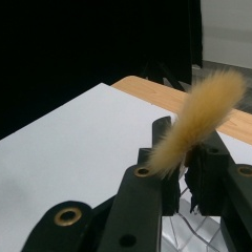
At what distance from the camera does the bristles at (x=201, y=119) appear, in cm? 7.1 cm.
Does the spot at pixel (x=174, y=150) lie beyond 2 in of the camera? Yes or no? Yes.
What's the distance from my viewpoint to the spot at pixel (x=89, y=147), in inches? 17.5 in.
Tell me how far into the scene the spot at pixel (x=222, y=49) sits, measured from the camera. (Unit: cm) 172.3 cm.
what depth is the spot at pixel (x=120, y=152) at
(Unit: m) 0.415 m.
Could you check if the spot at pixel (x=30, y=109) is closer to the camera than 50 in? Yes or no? Yes.
